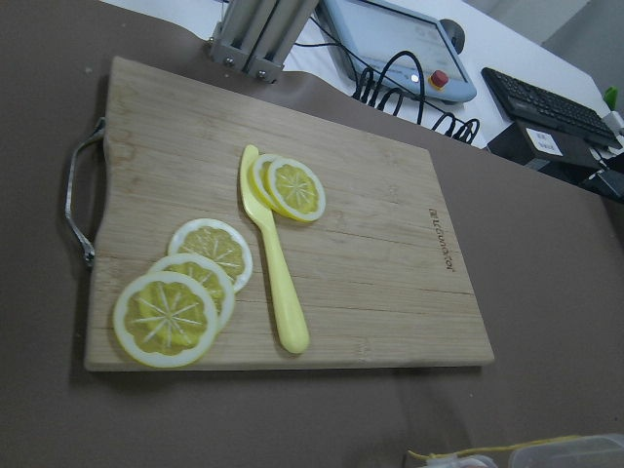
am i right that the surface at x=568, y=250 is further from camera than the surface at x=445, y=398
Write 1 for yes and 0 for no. 1
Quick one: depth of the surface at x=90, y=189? 30.3 cm.
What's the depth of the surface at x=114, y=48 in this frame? 37.0 cm.
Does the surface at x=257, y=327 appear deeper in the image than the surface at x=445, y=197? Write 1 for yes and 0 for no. 0
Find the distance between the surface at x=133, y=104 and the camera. 33.4 cm.
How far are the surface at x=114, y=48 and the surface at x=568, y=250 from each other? 57.4 cm.
